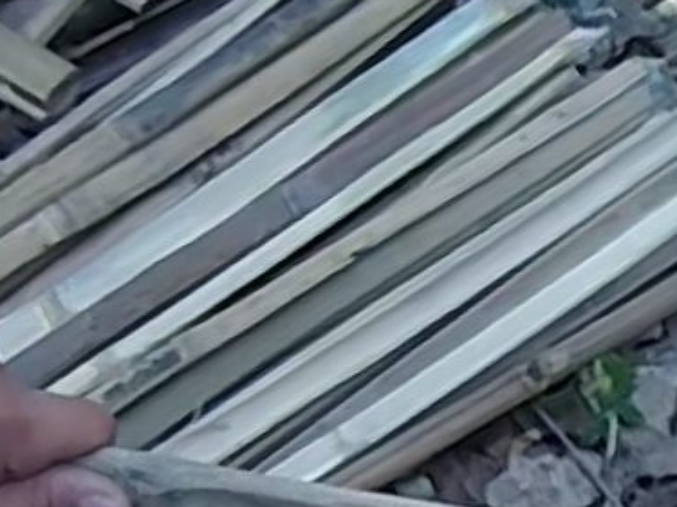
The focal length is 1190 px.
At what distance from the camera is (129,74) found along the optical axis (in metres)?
0.985

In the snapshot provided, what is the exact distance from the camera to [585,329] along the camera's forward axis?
2.849ft

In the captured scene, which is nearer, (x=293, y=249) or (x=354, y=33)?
(x=293, y=249)

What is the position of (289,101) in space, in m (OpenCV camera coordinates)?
(-0.039, -0.121, 0.947)

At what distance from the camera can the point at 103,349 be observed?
81.3 centimetres

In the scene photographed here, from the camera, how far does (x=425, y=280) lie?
33.93 inches

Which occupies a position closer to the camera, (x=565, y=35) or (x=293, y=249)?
(x=293, y=249)

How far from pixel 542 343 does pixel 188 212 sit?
0.275m

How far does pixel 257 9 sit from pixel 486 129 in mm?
230

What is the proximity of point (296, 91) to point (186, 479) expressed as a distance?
631 mm

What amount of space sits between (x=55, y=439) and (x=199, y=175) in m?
0.569

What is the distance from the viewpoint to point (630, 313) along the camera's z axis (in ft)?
2.912

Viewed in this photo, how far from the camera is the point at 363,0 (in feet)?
3.265

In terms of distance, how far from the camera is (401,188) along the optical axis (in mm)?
890

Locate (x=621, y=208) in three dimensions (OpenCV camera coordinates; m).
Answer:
(0.209, -0.034, 0.894)

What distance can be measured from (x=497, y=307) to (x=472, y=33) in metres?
0.254

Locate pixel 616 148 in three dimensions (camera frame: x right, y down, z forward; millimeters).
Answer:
(213, -81, 928)

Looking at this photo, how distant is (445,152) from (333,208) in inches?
3.94

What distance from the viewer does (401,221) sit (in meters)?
0.878

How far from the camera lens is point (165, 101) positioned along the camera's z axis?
3.036 ft
